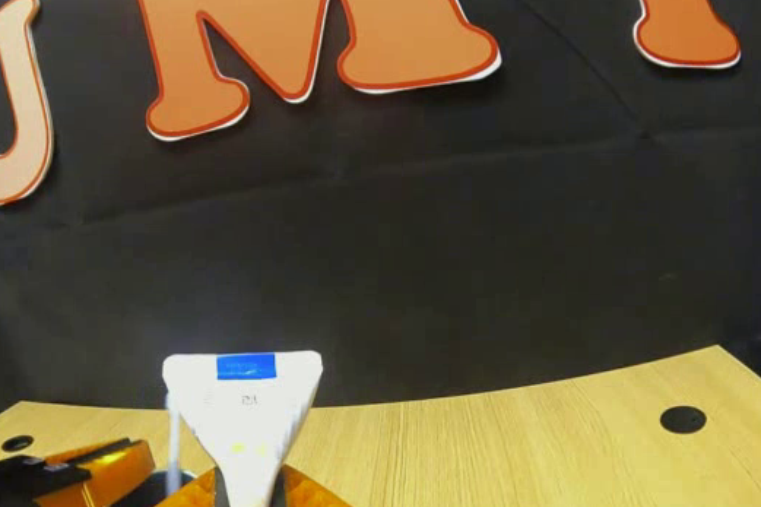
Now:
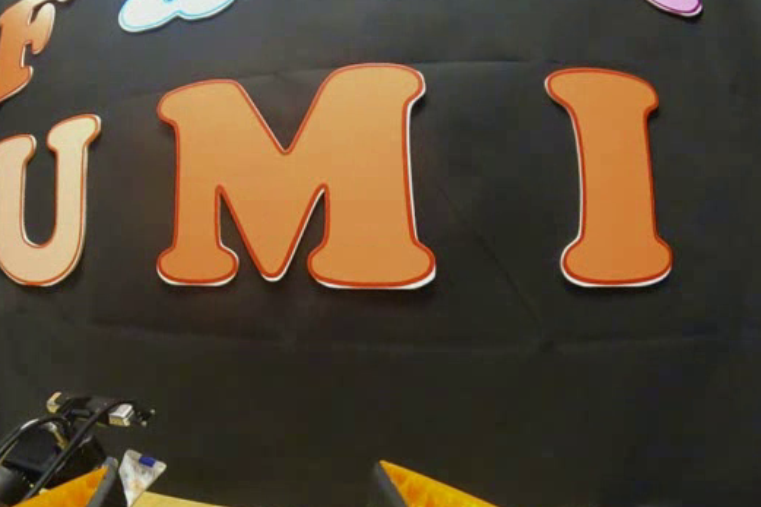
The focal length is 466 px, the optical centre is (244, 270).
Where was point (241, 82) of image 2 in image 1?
out of view
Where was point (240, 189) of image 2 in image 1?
[226, 7]
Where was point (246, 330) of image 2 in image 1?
[279, 174]
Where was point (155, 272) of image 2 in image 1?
[146, 132]
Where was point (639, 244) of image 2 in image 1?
[704, 26]
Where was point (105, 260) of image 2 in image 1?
[83, 142]
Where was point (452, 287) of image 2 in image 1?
[522, 74]
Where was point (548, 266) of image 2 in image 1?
[623, 44]
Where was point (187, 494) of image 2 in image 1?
hidden
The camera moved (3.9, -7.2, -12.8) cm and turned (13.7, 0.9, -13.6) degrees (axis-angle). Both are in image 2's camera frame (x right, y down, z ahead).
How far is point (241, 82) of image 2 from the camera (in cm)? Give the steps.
Same point in image 1: out of view, so can't triangulate
Estimated depth ≈ 58.4 cm
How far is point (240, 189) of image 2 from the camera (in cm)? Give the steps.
Same point in image 1: (226, 7)
Lens distortion: too large to triangulate
Estimated depth ≈ 58.5 cm
